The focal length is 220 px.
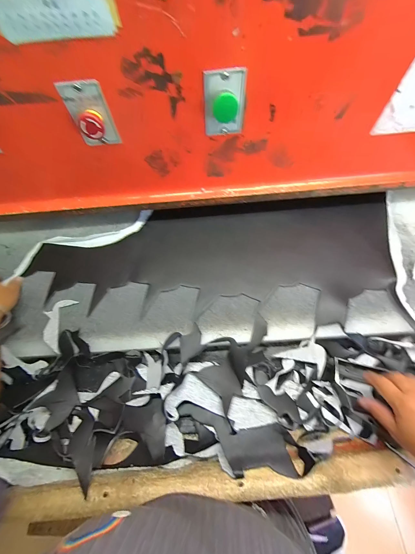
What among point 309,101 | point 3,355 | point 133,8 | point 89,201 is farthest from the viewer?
point 89,201

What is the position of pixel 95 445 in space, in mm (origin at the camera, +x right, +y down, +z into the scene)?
(-187, 281, 371)

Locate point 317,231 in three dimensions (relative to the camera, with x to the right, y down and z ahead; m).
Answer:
(0.247, -0.101, 0.497)

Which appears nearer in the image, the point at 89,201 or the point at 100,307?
the point at 100,307

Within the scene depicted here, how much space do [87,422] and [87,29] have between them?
0.567 m

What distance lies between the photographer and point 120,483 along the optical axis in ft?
1.101

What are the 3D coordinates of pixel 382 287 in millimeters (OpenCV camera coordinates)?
(371, 23, 470)

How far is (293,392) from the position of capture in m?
0.403

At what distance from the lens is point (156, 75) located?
1.023ft

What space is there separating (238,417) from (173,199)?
456 millimetres

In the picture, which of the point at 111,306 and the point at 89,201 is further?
the point at 89,201

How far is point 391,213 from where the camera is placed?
546 mm

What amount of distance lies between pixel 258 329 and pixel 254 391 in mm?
112

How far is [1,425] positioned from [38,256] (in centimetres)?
34.2

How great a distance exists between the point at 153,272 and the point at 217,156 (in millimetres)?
274

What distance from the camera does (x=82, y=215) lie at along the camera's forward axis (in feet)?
1.689

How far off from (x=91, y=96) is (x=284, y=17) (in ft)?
0.902

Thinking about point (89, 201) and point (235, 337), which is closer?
point (235, 337)

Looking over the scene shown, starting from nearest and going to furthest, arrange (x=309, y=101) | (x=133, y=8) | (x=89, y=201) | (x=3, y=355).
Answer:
(x=133, y=8) < (x=309, y=101) < (x=3, y=355) < (x=89, y=201)

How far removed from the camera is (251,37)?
11.22 inches

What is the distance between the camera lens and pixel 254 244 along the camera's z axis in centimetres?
49.4

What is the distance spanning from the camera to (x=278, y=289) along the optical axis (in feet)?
1.562

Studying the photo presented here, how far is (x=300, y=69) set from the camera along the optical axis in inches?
12.64
